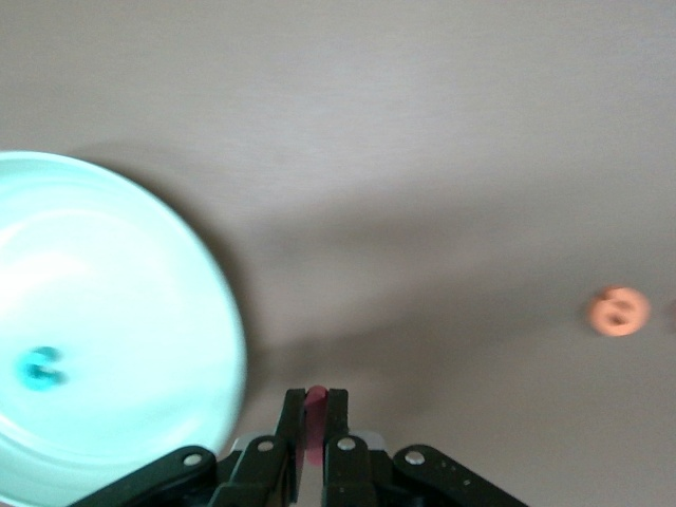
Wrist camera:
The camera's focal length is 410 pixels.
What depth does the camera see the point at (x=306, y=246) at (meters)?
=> 0.222
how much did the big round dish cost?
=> i can't tell its price from a photo.
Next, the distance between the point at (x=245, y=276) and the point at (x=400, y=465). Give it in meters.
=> 0.144
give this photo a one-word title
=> gripper
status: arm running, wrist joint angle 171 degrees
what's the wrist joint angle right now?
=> the wrist joint angle is 171 degrees.
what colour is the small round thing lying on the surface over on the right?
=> it's orange.
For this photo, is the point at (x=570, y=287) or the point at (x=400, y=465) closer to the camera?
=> point at (x=400, y=465)
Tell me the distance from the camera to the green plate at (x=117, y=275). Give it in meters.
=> 0.222
